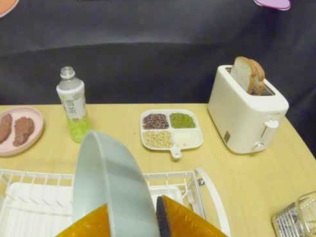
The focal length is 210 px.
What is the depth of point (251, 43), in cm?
64.0
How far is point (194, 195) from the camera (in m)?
0.368
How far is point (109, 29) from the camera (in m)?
0.591
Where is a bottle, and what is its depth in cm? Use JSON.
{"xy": [72, 102], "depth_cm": 46.9}
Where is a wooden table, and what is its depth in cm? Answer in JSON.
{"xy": [268, 183], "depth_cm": 42.2}
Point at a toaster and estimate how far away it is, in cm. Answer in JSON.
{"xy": [246, 112], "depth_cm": 43.4}
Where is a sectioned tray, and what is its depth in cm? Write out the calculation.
Location: (172, 129)
Opposite edges: (140, 134), (202, 134)
Span in the image = 202 − 140 = 62 px
Actual span ≈ 16.7 cm
Distance from the camera = focal length × actual span / span in the image = 210 × 16.7 / 62 = 56.6 cm
